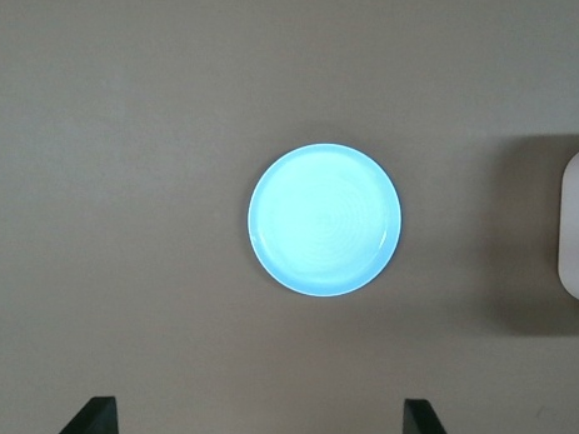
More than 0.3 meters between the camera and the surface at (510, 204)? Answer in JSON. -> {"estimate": true}
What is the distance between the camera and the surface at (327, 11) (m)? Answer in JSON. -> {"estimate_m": 0.59}
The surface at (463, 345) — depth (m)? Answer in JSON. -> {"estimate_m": 0.62}
